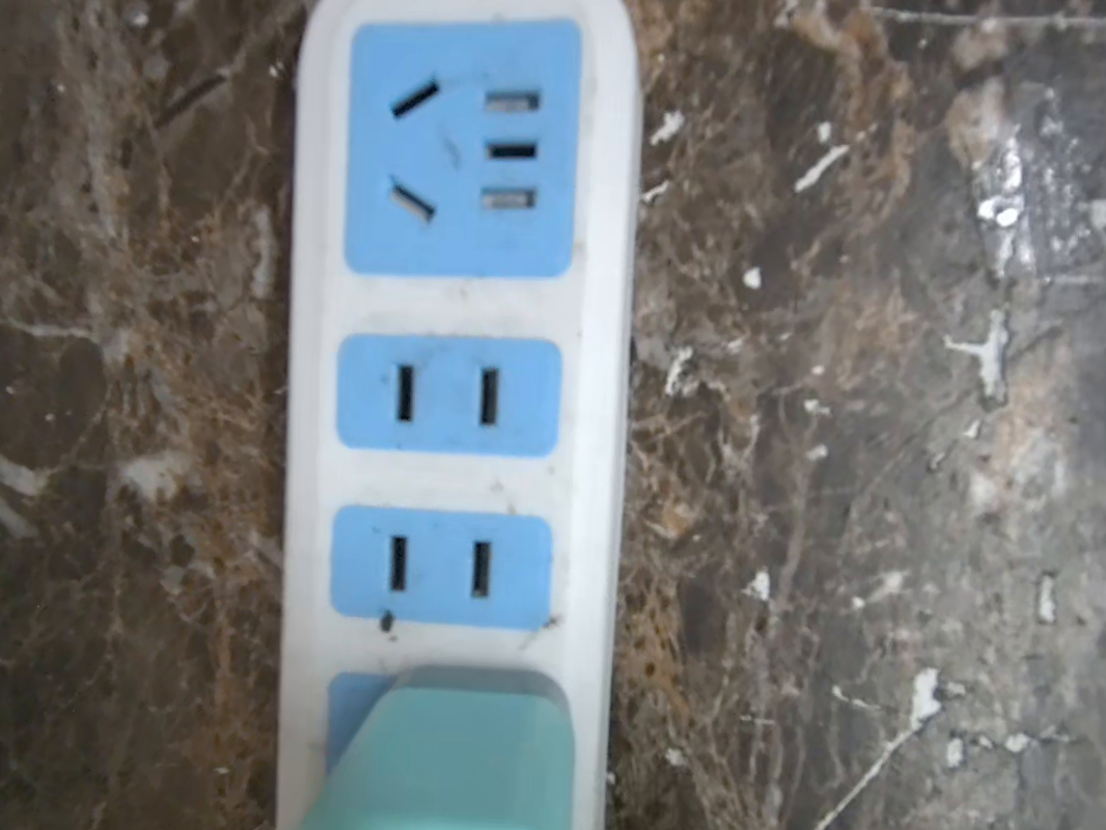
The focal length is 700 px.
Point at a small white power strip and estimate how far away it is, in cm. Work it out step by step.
Pixel: (460, 310)
Edge pixels: (285, 509), (620, 521)
Apparent size = √((620 − 285)² + (521 − 509)²) = 335 px
Physical size ≈ 5.1 cm
Distance = focal length × physical size / apparent size = 700 × 5.1 / 335 = 10.7 cm
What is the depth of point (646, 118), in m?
0.125
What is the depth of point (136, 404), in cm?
14.0
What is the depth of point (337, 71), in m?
0.102
